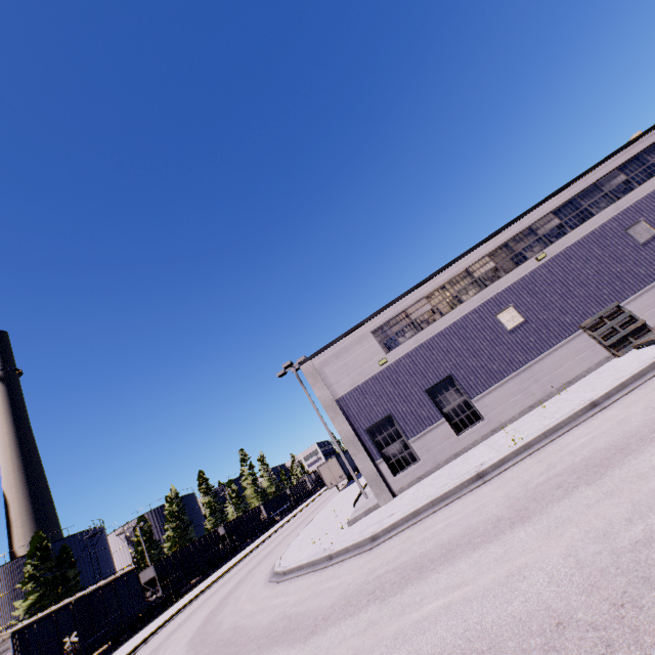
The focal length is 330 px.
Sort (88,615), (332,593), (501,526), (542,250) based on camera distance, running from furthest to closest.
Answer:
1. (88,615)
2. (542,250)
3. (332,593)
4. (501,526)

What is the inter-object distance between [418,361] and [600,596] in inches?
503

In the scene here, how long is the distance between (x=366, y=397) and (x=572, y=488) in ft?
34.1

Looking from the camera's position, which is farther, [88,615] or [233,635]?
[88,615]

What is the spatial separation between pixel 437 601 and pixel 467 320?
42.2ft

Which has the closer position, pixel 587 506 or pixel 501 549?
pixel 587 506

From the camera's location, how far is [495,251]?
1714cm

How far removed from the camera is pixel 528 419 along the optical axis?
1354 cm

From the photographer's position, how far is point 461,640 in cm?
450

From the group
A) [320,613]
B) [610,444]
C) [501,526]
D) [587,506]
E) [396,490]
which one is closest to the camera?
[587,506]

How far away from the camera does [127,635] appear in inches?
1180

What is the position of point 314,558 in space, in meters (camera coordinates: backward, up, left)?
(-13.30, -9.37, 0.52)

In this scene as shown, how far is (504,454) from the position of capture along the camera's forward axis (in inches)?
418

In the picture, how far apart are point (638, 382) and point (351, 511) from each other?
15362 mm

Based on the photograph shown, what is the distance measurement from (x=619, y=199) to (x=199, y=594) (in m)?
40.2

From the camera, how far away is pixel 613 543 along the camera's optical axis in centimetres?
446

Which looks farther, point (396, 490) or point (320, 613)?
point (396, 490)

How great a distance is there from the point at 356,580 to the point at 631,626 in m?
7.34

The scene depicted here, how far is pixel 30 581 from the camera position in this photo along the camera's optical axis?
36000 mm

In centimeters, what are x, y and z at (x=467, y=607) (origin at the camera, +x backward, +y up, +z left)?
(-507, -434, -216)

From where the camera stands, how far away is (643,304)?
14.8 meters

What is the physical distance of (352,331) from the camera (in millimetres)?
17531

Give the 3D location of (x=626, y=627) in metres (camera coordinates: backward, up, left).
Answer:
(-3.27, -3.00, -2.99)
